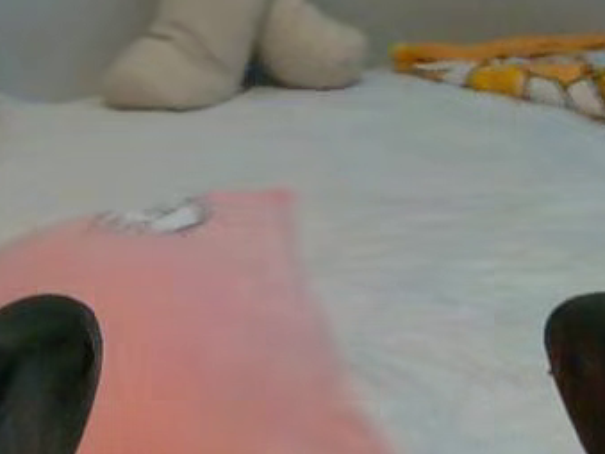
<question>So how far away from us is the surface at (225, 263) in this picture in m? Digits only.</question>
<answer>0.399</answer>
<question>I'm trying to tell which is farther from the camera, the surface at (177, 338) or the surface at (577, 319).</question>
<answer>surface at (177, 338)</answer>
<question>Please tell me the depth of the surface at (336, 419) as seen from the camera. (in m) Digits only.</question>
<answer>0.308</answer>
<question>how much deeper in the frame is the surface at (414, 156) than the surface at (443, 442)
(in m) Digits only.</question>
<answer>0.510</answer>
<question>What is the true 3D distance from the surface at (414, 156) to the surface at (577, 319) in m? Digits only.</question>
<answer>0.878</answer>
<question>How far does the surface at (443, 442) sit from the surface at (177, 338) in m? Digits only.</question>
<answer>0.209</answer>
